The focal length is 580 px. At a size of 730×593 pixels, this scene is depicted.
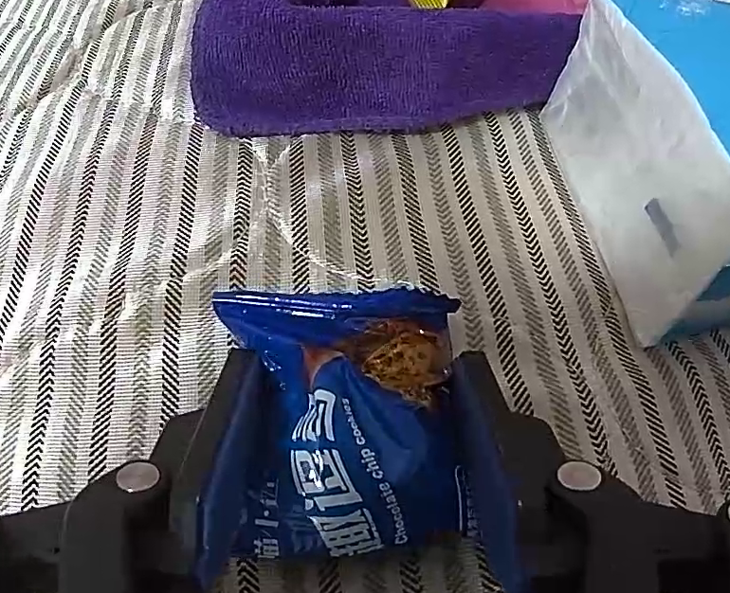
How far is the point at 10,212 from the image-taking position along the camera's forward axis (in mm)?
148

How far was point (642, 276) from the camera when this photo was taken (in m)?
0.135

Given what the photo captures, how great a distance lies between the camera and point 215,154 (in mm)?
165

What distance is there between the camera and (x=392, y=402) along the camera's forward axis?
111 mm

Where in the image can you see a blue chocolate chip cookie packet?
(357, 471)

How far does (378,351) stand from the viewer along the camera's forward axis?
0.382ft

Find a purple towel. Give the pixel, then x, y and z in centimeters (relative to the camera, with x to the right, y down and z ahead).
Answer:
(367,54), at (0.1, -6.7, 15.2)

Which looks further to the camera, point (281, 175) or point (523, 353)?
point (281, 175)

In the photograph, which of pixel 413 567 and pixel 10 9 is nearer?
pixel 413 567

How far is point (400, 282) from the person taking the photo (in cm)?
14.5

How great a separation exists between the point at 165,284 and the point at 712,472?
144mm

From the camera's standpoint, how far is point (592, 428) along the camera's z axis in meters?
0.127

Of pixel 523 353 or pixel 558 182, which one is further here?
pixel 558 182

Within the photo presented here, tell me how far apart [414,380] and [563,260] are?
6.4cm

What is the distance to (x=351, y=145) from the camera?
0.171 m

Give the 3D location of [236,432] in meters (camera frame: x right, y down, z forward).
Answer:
(-0.021, 0.023, 0.095)

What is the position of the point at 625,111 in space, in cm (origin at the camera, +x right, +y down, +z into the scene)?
(6.7, -4.6, 13.3)

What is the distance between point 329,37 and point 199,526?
0.127 meters

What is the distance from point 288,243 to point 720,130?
0.353 feet
